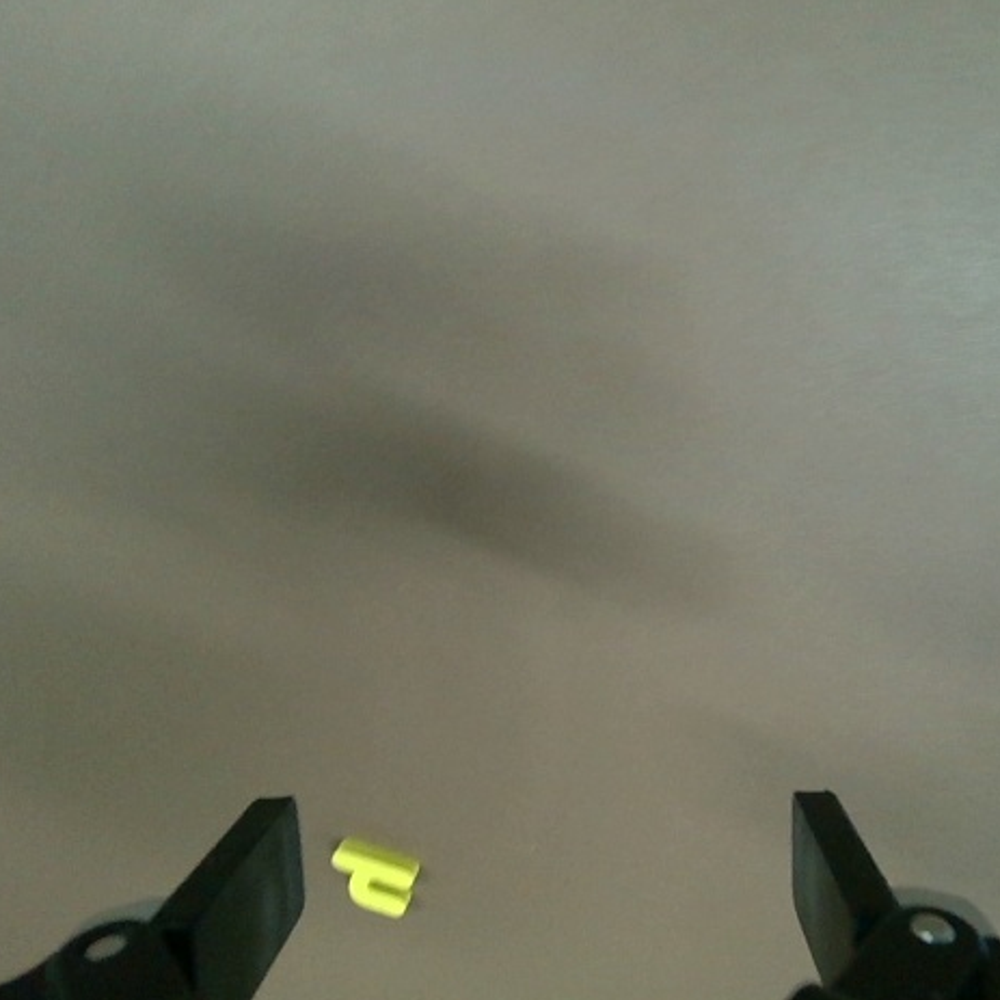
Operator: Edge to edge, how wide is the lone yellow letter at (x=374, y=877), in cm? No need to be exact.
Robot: 3cm, roughly.
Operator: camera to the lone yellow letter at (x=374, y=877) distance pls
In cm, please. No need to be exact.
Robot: Roughly 33cm from the viewpoint.
